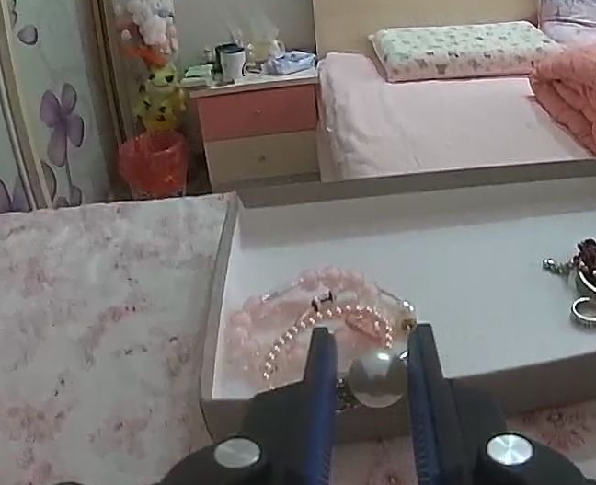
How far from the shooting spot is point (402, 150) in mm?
1355

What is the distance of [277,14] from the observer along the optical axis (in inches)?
87.30

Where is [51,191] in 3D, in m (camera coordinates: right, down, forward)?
(-0.808, -0.152, 1.718)

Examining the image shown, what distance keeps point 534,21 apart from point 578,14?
0.20 meters

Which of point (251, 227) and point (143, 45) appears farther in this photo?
point (143, 45)

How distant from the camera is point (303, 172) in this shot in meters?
2.17

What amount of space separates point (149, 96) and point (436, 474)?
2255 millimetres

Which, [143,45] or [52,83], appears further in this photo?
[143,45]

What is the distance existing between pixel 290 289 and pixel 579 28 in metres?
2.19

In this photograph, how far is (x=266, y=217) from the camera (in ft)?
1.36

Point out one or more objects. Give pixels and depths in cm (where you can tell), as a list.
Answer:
- ring (591, 313)
- nightstand (260, 132): 209.6 cm
- large pearl (377, 377): 11.7 cm

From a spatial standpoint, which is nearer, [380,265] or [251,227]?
[380,265]

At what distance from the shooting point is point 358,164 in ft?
4.35

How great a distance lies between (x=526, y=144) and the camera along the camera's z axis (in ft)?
4.34

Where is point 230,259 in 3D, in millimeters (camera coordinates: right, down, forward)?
(-43, 11, 360)

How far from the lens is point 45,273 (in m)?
0.41

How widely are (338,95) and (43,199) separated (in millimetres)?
1004

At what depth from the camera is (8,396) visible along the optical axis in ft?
0.96
